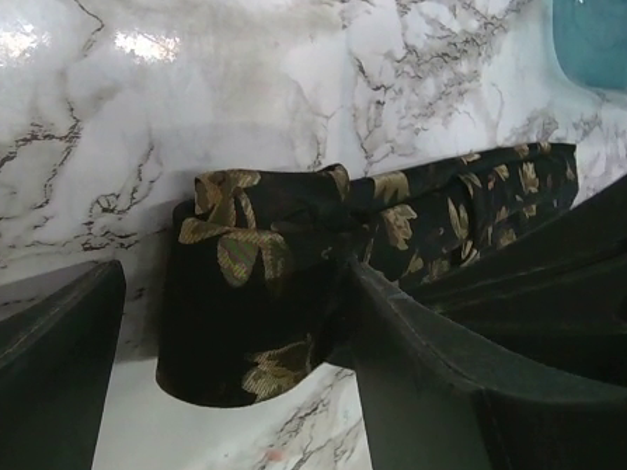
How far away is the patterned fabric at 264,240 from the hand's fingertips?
20 mm

